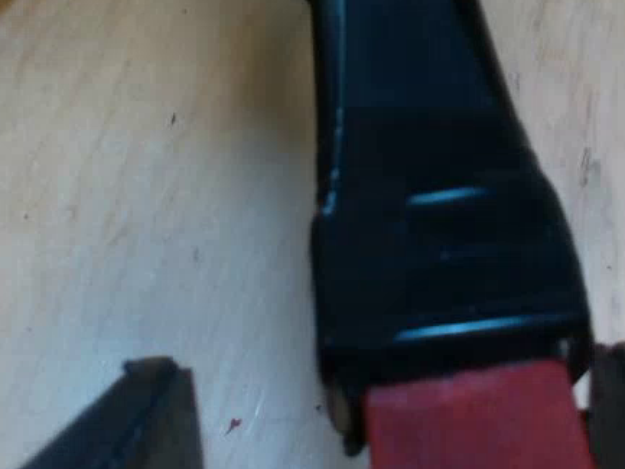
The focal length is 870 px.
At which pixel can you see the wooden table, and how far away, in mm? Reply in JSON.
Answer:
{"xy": [113, 214], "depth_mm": 275}

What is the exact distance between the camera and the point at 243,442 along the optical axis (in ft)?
0.81

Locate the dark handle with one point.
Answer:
[416, 140]

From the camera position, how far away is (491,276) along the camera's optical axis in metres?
0.09

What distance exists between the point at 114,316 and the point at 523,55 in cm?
15.4

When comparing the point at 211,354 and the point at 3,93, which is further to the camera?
the point at 3,93

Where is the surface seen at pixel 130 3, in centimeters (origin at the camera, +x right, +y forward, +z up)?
(-6.2, 30.4, 7.9)

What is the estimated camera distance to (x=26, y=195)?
27.9 centimetres

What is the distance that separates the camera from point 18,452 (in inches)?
9.82

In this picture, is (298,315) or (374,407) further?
(298,315)

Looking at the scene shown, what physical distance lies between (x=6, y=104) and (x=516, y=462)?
0.25 m

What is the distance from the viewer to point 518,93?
281 millimetres

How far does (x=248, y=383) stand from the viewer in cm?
25.2

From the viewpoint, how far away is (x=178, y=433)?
0.11m

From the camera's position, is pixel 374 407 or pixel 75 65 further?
pixel 75 65

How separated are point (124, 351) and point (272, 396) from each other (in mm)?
45

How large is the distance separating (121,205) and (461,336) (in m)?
0.20

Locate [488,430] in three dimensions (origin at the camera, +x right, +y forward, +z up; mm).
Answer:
(18, 87, -20)

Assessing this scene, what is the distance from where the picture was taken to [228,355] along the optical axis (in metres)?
0.26
